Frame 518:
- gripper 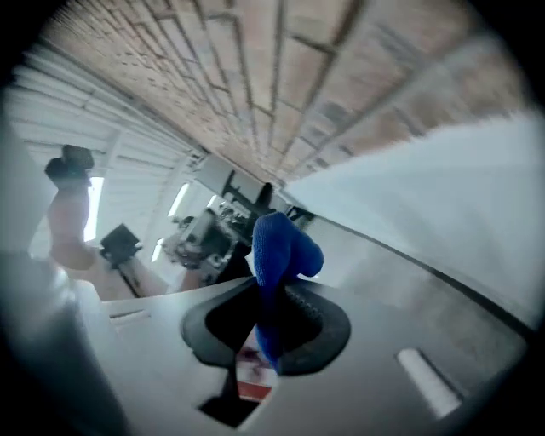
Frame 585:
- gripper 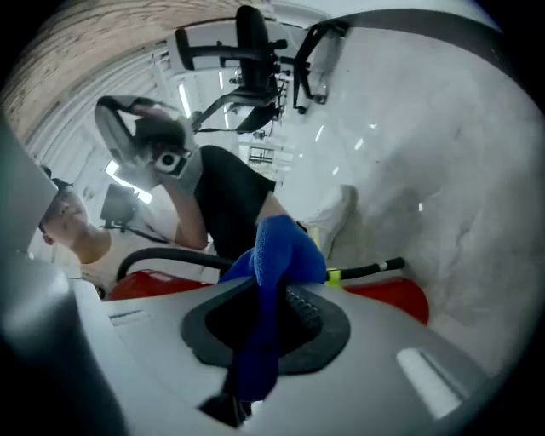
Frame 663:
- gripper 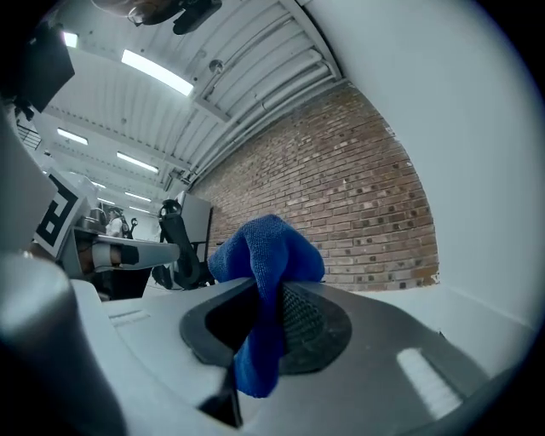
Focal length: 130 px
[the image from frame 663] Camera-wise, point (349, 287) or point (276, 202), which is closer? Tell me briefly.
Point (349, 287) is closest.
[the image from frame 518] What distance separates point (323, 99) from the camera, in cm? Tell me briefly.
Looks like 12.8 cm.
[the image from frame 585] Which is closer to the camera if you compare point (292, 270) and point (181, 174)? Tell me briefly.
Point (292, 270).
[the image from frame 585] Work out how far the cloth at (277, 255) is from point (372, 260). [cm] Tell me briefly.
About 27.7 cm apart.
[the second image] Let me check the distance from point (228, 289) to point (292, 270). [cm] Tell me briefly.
Roughly 5.6 cm.
